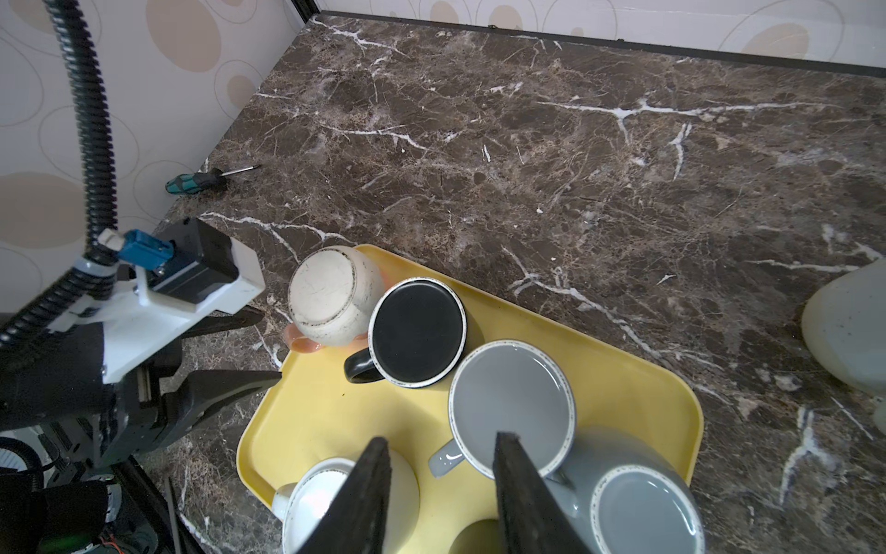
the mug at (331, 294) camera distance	26.9 centimetres
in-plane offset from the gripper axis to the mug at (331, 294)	9.4 centimetres to the left and 4.8 centimetres down
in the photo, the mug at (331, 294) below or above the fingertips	above
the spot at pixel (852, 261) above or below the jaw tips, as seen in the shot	above
